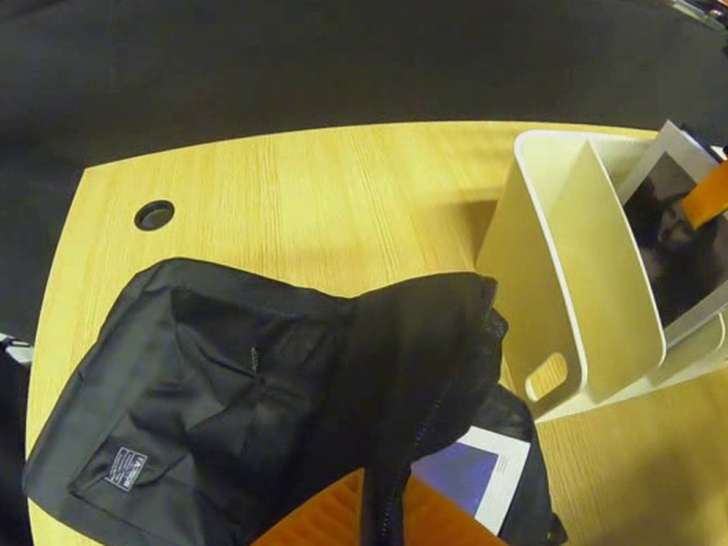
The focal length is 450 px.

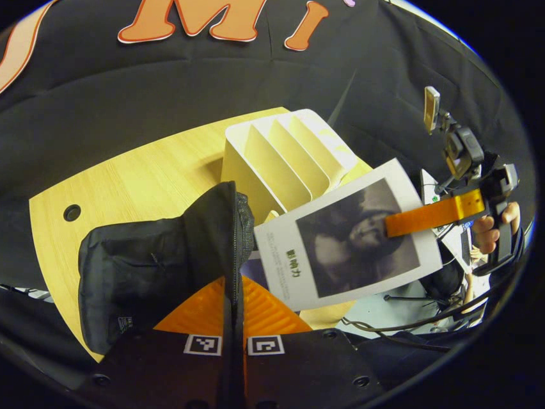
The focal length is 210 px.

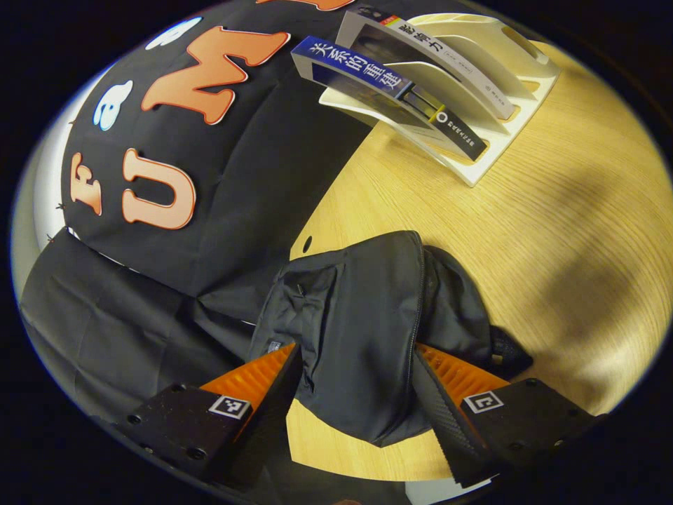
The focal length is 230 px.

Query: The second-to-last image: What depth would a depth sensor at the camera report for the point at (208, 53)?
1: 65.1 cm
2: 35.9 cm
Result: 2
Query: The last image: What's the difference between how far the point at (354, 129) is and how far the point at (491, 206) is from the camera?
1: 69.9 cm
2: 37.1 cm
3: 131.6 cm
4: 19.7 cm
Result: 2
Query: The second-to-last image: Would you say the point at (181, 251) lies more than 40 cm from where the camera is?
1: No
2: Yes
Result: 1
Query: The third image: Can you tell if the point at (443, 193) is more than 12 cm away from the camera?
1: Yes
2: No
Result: 1
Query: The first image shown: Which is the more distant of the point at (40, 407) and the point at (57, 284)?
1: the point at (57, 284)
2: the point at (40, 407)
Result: 1
